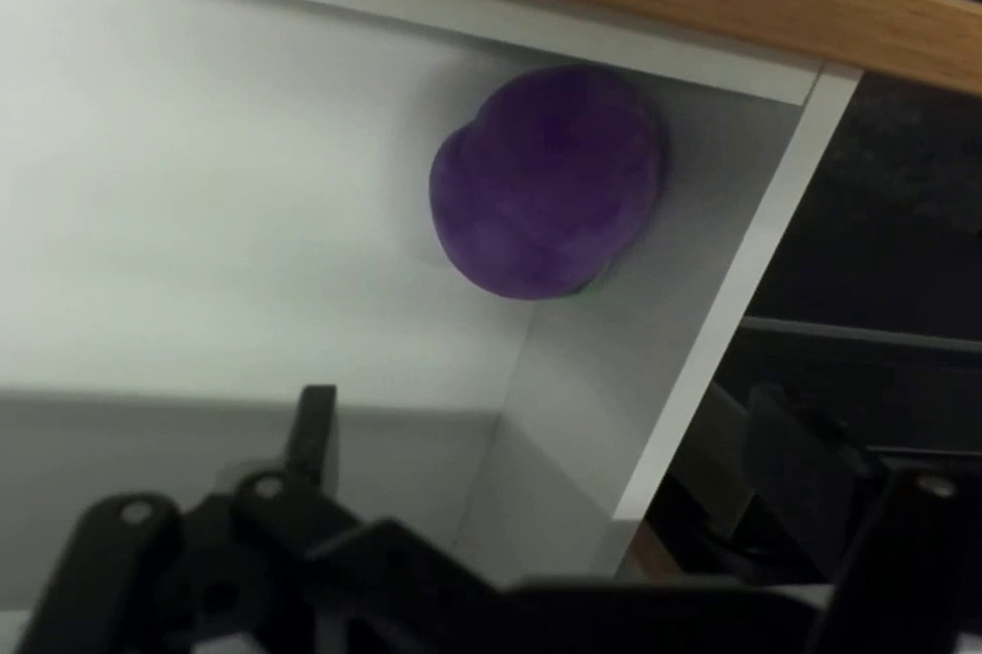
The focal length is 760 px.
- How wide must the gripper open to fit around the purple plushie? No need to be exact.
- 8 centimeters.
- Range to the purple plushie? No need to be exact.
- 23 centimeters.
